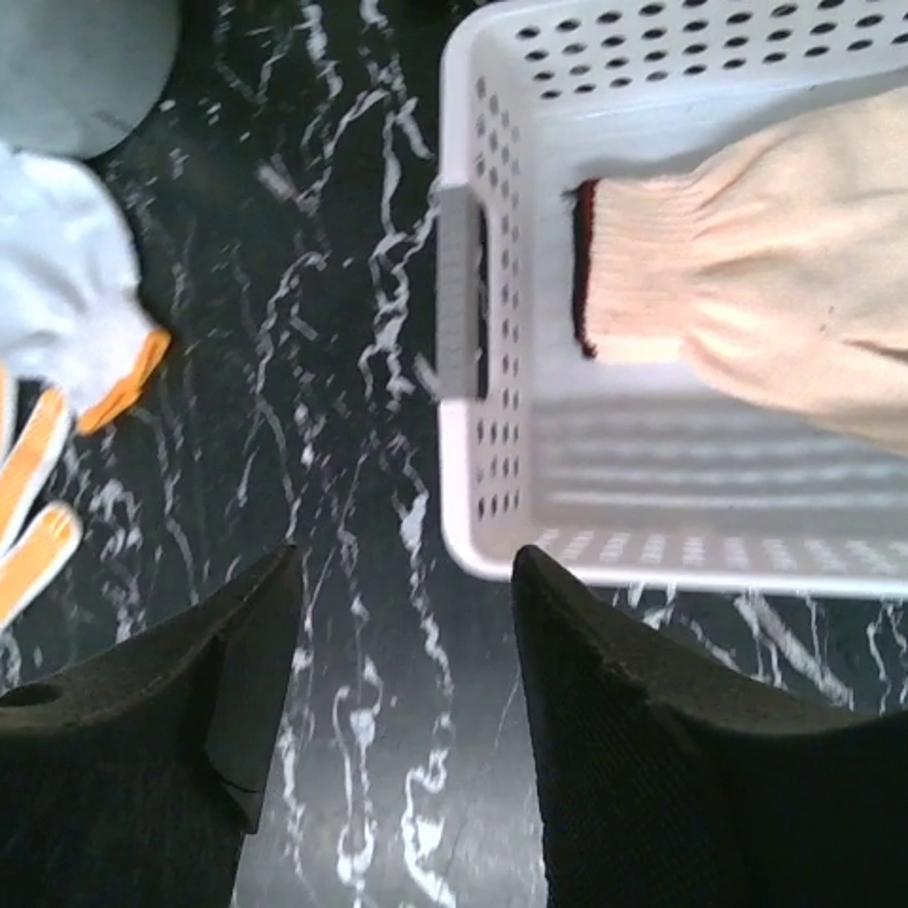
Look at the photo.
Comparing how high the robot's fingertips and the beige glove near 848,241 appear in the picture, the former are lower.
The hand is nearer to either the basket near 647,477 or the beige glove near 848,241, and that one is the basket.
